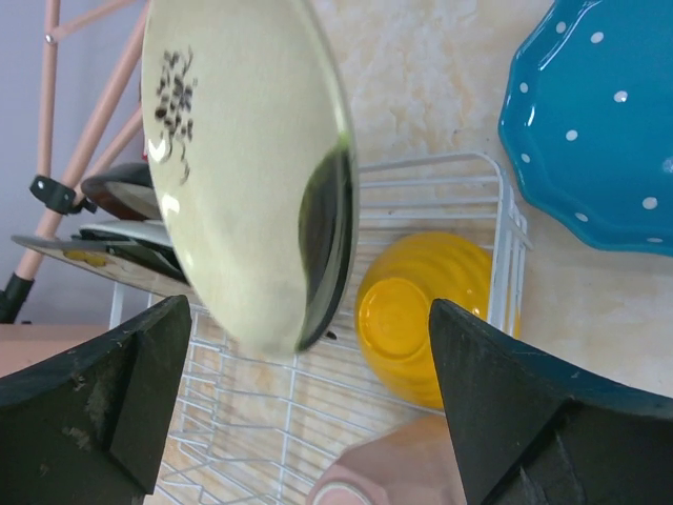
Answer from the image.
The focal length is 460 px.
How far is the surface at column 494, row 28 from me, looking through this camera? Tell me briefly. Answer: I'd say 0.360 m.
Range to the surface at column 588, row 63? Tell me briefly. Answer: I'd say 0.304 m.
Does the surface at column 505, row 76 fall at a range of less than 0.5 m from the camera? Yes or no? Answer: Yes
Measured from the camera, is the surface at column 613, row 78 farther than the surface at column 150, row 22? Yes or no? Answer: Yes
What's the distance to the surface at column 217, row 290 from the camera position? Tell me briefly. Answer: I'd estimate 0.211 m.
What is the distance between the camera and the surface at column 423, row 197? Tell me briefly. Answer: Looks like 0.382 m.
How far apart, point to point, are the surface at column 588, row 63 and the surface at column 423, row 197? Tell me briefly. Answer: 0.143 m
